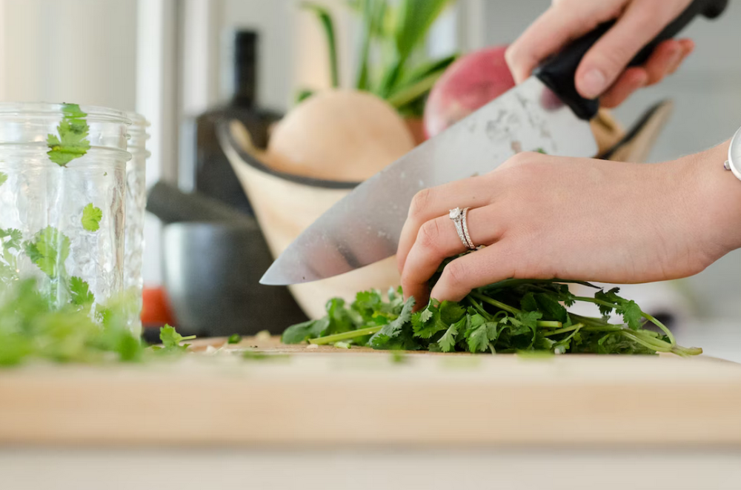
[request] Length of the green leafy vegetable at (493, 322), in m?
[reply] 0.206 m
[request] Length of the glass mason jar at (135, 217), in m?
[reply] 0.117 m
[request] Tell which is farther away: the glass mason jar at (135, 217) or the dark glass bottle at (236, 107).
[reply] The dark glass bottle
